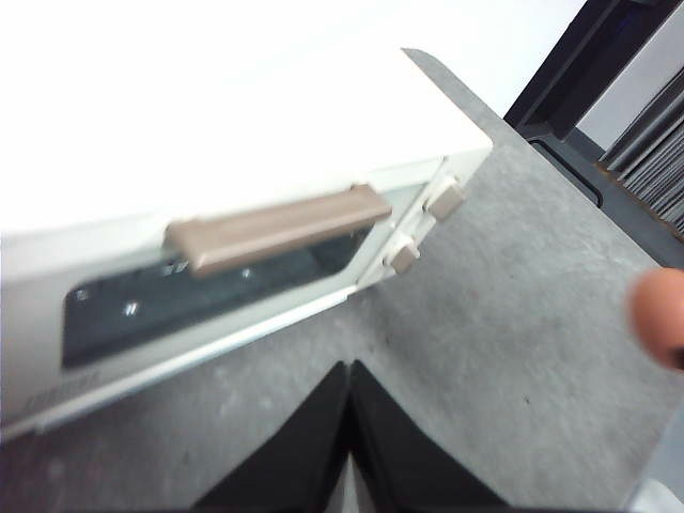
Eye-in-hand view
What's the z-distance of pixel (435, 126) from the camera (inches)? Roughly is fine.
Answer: 15 in
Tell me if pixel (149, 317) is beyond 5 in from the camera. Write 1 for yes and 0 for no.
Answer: 1
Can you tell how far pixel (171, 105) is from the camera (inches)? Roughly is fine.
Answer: 10 in
